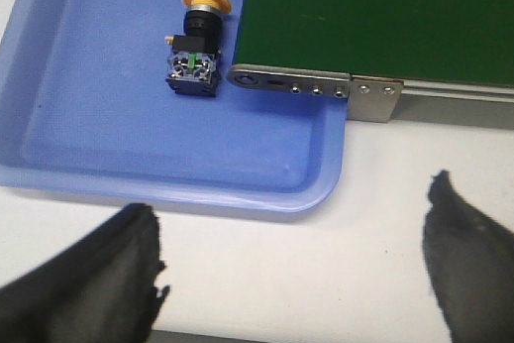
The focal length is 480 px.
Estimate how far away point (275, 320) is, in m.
0.318
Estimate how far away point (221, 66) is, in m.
0.379
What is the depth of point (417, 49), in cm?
31.3
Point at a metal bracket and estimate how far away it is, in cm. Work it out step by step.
Location: (373, 95)
Endpoints: (348, 96), (396, 101)
Size in pixels = sqrt((396 - 348)^2 + (101 - 96)^2) = 48 px
Physical size ≈ 3.2 cm
Distance = focal length * physical size / size in pixels = 480 * 3.2 / 48 = 32.0 cm
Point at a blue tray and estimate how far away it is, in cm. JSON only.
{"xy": [80, 115], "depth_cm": 37.2}
